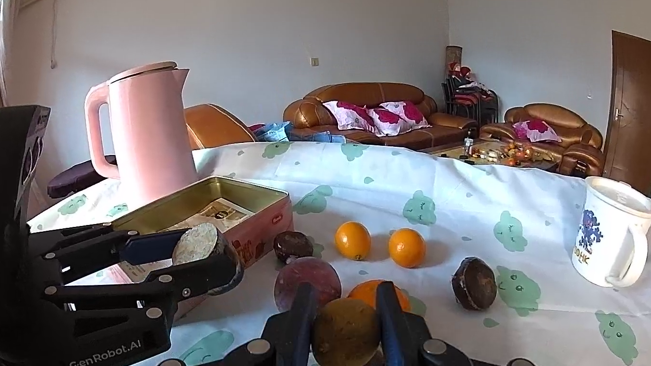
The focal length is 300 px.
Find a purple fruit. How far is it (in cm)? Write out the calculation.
Position in the image: (311, 270)
Edge pixels: (274, 285), (339, 280)
Size in pixels = √((339 - 274)² + (285 - 280)²) = 65 px
Actual size ≈ 4.6 cm
Distance from the camera = focal length × actual size / size in pixels = 300 × 4.6 / 65 = 21.2 cm
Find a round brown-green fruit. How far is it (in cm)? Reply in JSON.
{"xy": [345, 328], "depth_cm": 9.8}
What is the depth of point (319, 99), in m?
2.68
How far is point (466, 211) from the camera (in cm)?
35.7
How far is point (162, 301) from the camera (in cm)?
11.2
